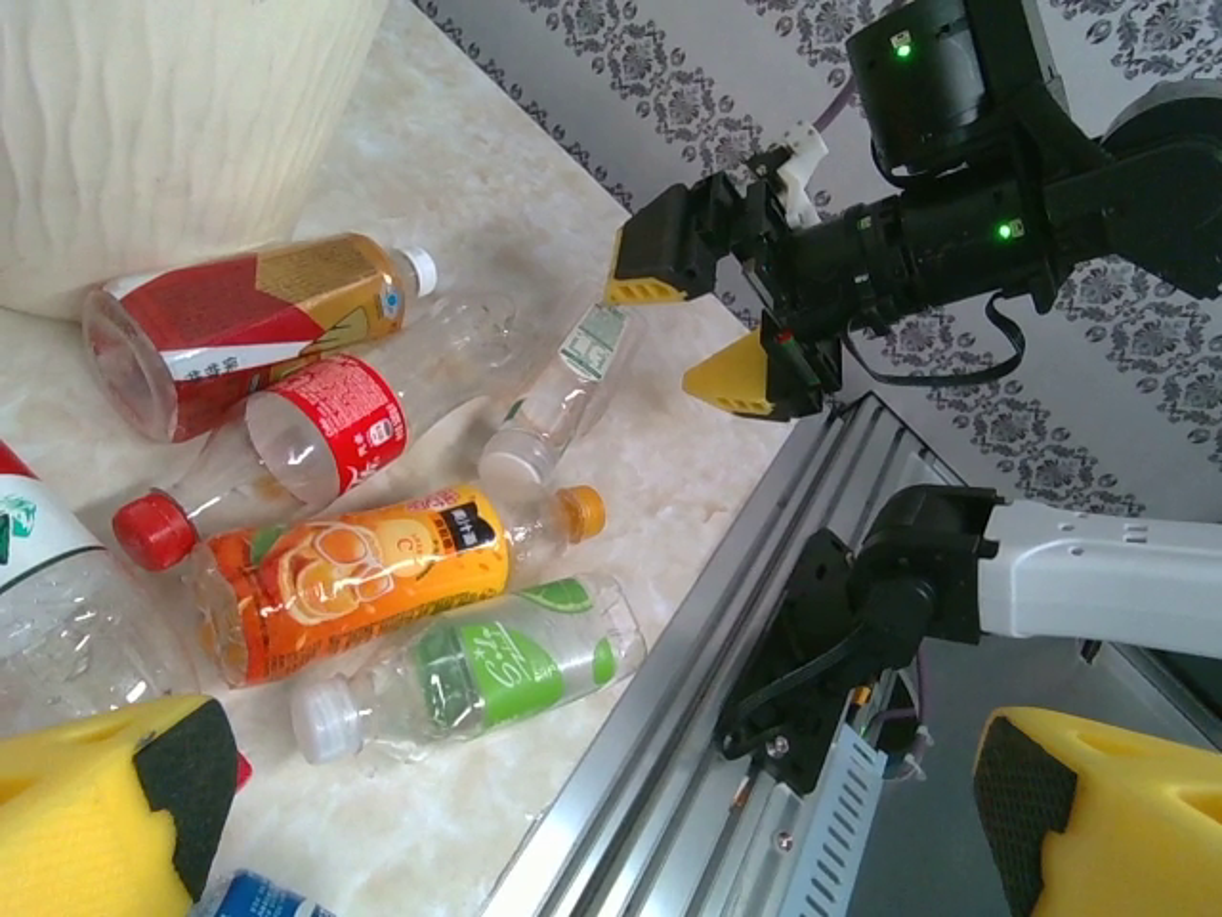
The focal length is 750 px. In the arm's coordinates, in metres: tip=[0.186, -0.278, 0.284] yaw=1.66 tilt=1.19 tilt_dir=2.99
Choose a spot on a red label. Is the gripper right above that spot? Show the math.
Red label: pixel (350, 402)
Spot straight below the gripper: below the picture
Offset right in the picture ~ -0.019 m
Offset up in the picture ~ 0.206 m
Picture right, in the arm's axes = (cos(yaw), sin(yaw)) = (cos(1.66), sin(1.66)) = (-0.089, 0.996)
Picture up, in the arm's axes = (-sin(yaw), cos(yaw)) = (-0.996, -0.089)
Move = offset right * picture right + offset up * picture up = -0.019 * (-0.089, 0.996) + 0.206 * (-0.996, -0.089) = (-0.203, -0.037) m
Target = tip + move = (0.186, -0.278) + (-0.203, -0.037) = (-0.017, -0.315) m
Length of the move = sqrt((-0.203)**2 + (-0.037)**2) = 0.206 m
Lined up (within 0.02 m)? 0.206 >= 0.02, so no
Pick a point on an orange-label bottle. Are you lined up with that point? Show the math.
Orange-label bottle: pixel (319, 587)
Spot straight below the gripper: below the picture
Offset right in the picture ~ -0.011 m
Offset up in the picture ~ 0.114 m
Picture right, in the arm's axes = (cos(yaw), sin(yaw)) = (cos(1.66), sin(1.66)) = (-0.089, 0.996)
Picture up, in the arm's axes = (-sin(yaw), cos(yaw)) = (-0.996, -0.089)
Move = offset right * picture right + offset up * picture up = -0.011 * (-0.089, 0.996) + 0.114 * (-0.996, -0.089) = (-0.113, -0.021) m
Target = tip + move = (0.186, -0.278) + (-0.113, -0.021) = (0.073, -0.299) m
Length of the move = sqrt((-0.113)**2 + (-0.021)**2) = 0.115 m
Lined up (within 0.02 m)? 0.115 >= 0.02, so no
